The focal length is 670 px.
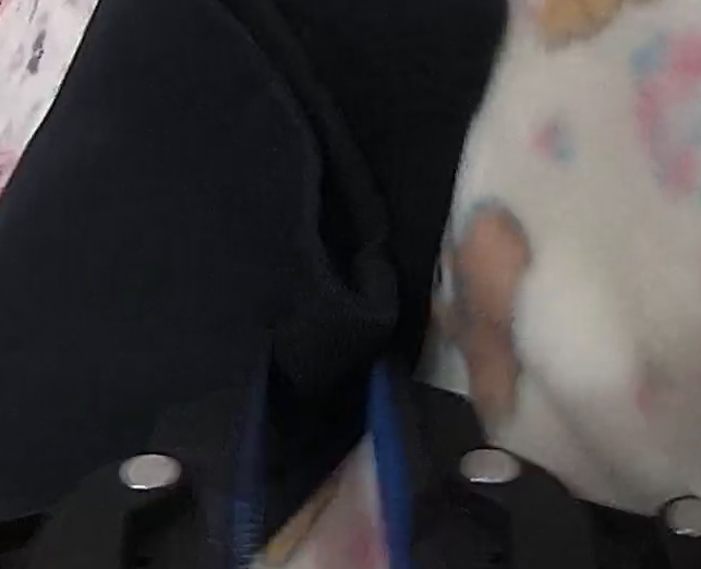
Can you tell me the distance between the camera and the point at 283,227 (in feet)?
0.411

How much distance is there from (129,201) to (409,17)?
0.081 meters

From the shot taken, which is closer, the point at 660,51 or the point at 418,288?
the point at 660,51

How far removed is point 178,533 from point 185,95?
100 mm

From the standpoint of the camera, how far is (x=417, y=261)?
113 mm

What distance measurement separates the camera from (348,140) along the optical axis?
119mm

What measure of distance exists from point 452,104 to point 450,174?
1.2cm

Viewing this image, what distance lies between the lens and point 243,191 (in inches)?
5.24

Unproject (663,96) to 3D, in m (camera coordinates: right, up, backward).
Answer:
(0.039, 0.022, -0.075)

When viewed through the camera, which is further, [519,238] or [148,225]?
[148,225]

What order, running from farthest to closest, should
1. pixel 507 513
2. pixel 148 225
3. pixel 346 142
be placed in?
pixel 148 225 → pixel 346 142 → pixel 507 513

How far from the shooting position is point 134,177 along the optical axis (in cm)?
15.3

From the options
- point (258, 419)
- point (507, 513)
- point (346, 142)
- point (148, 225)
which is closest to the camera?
point (507, 513)

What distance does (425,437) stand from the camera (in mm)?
89

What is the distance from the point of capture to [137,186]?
152mm

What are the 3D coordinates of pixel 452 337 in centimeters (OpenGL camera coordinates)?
(1.7, -0.9, -11.0)

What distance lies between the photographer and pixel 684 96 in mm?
72

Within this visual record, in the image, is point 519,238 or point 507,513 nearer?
point 507,513

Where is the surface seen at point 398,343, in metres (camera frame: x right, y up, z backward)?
(0.008, -0.010, -0.113)

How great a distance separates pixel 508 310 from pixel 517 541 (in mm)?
39

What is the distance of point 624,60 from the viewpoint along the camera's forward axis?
80 millimetres

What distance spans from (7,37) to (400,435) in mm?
330
